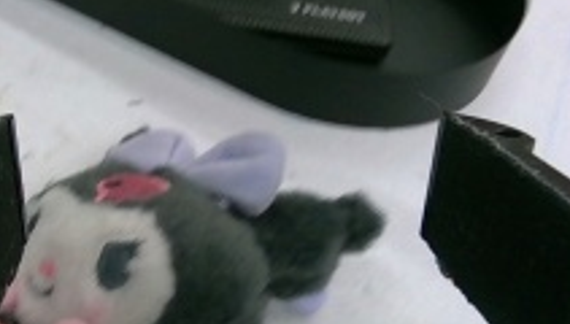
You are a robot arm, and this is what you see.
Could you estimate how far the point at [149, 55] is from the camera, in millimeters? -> around 243 mm
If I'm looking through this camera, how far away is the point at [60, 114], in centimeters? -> around 21.0 cm
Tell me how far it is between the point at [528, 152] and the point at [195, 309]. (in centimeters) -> around 7.1 cm
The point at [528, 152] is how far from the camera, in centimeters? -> around 9.8 cm
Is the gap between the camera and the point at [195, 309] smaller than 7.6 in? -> yes
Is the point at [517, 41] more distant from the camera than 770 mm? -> no
